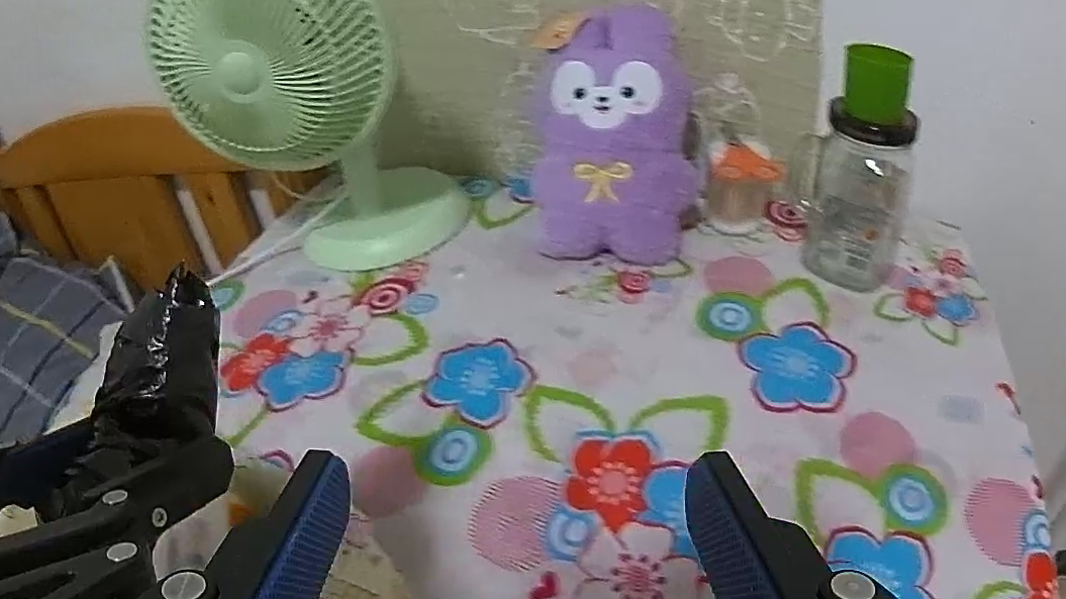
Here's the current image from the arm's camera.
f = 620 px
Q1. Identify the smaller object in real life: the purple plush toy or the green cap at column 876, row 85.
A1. the green cap

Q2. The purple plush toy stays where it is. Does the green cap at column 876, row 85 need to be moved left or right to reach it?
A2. left

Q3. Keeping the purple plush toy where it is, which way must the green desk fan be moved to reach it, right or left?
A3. right

